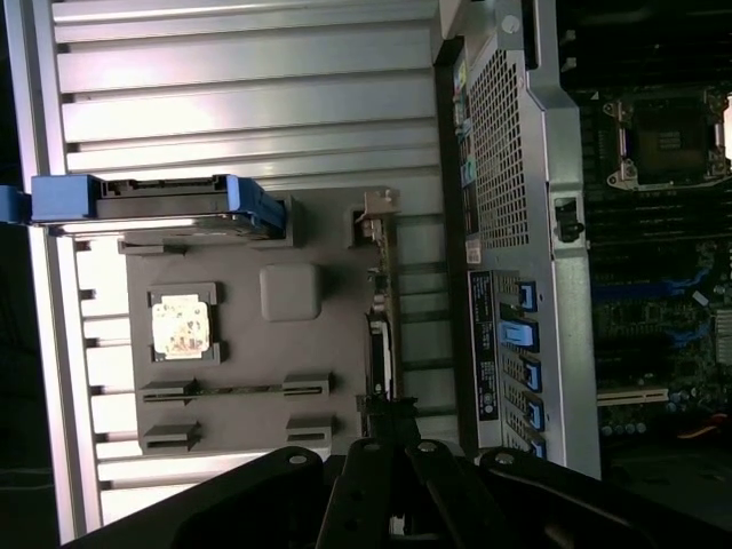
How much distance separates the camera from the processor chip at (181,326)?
About 34.7 cm.
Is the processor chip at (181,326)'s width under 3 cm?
No.
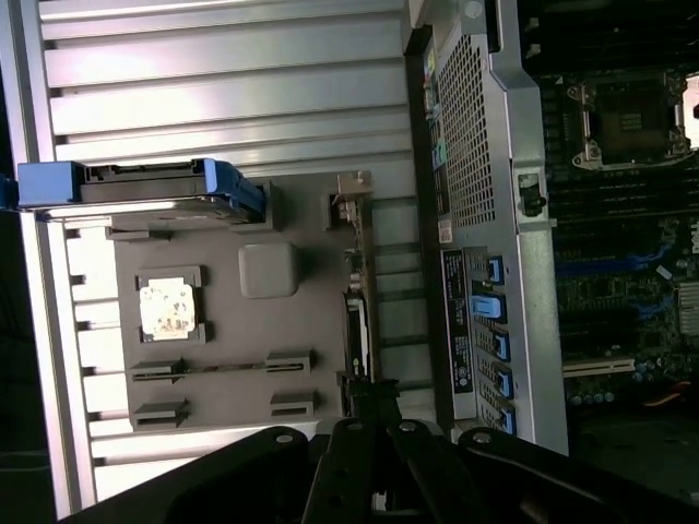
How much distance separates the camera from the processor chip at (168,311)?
About 34.7 cm.
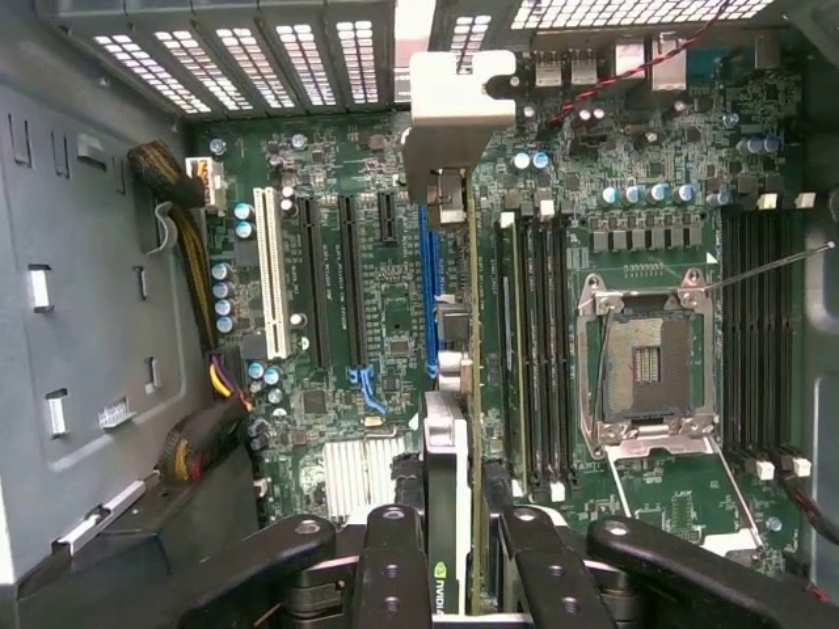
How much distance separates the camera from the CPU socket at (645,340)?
About 28.1 cm.
